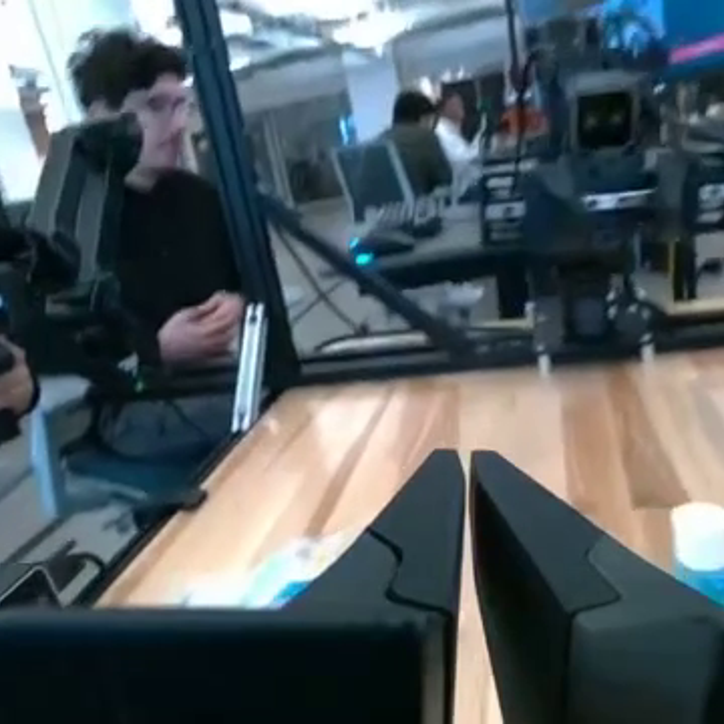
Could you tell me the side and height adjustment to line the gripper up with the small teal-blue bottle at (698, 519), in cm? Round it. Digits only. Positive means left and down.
[-11, 10]
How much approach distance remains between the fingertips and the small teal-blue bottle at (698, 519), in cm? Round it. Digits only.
14
